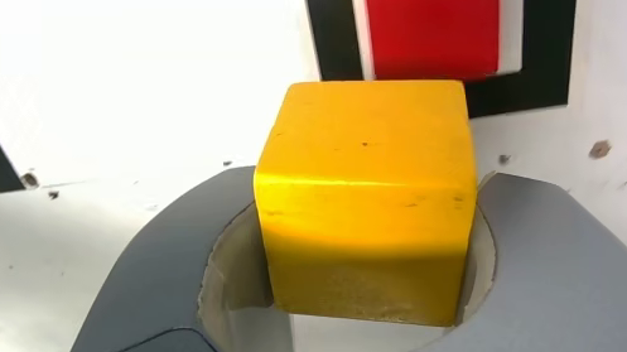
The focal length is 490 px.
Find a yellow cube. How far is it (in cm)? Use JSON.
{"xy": [367, 201], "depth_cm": 9.0}
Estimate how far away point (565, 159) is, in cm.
21.3
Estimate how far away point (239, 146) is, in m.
0.233
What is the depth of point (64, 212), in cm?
27.3
